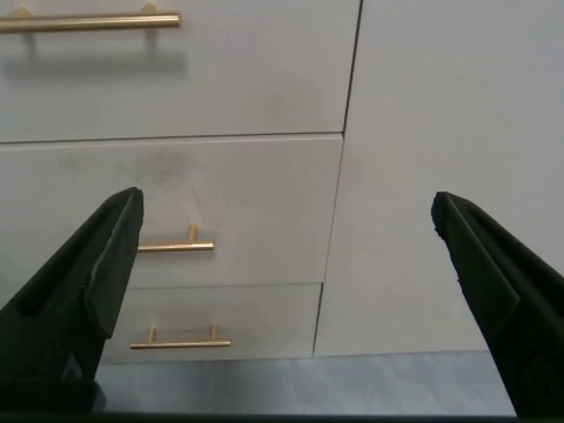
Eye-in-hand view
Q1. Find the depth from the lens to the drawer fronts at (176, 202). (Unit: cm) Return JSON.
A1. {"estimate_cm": 39.8}

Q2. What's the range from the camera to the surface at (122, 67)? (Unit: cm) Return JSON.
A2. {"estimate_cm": 29.6}

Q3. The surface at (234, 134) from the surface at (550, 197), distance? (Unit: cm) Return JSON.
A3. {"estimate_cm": 36.8}

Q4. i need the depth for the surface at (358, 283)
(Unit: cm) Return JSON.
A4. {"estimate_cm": 53.4}

